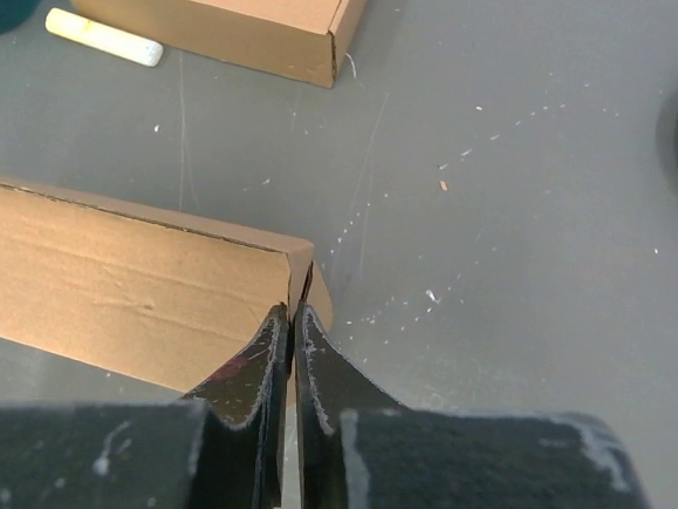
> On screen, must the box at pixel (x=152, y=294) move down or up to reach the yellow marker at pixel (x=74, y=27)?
up
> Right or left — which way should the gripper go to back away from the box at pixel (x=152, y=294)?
right
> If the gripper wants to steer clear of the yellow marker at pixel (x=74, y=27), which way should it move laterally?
right
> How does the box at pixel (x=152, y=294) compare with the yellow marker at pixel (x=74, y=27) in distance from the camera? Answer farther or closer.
closer
